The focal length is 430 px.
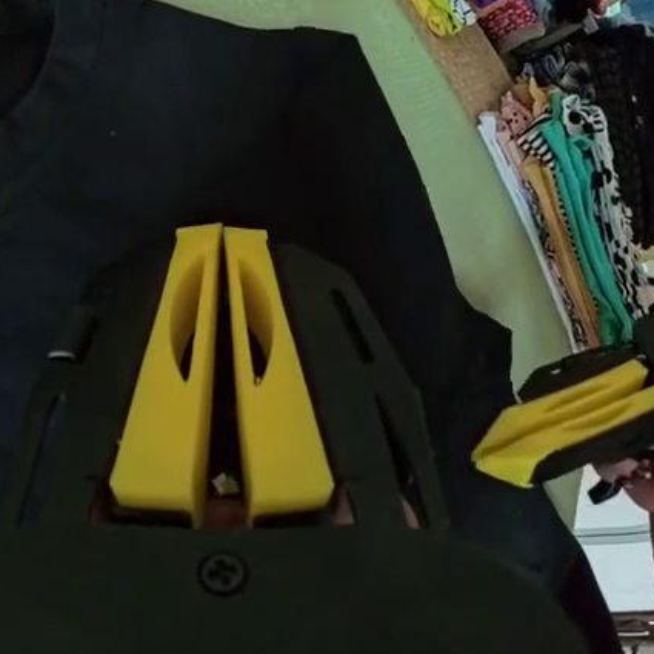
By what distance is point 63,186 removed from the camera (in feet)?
0.45

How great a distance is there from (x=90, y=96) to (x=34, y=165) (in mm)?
43

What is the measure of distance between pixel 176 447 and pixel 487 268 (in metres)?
0.39

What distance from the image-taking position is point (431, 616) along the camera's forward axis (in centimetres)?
5.3

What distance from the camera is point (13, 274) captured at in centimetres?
12.1

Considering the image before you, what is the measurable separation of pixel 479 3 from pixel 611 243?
1.162 ft

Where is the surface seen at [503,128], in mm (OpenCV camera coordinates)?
(237, -238, 504)

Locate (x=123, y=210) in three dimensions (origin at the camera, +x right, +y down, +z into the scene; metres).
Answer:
(-0.080, -0.045, 0.154)

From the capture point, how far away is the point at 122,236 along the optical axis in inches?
6.01

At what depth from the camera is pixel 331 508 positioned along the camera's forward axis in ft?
0.23

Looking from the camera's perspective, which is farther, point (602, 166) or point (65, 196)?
point (602, 166)

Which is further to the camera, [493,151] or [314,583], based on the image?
[493,151]

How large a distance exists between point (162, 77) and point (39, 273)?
114mm

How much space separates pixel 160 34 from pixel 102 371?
187mm

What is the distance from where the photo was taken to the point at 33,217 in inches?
5.00

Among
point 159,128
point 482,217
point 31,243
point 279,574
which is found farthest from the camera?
point 482,217

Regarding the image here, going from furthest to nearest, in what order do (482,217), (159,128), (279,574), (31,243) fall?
(482,217) > (159,128) > (31,243) > (279,574)

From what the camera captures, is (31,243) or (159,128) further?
(159,128)

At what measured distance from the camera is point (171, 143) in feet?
0.57

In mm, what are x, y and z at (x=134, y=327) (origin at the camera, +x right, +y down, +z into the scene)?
(-39, 1, 84)

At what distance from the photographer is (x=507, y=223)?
0.49m

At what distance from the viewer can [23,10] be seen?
121 mm

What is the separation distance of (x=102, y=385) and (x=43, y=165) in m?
0.11
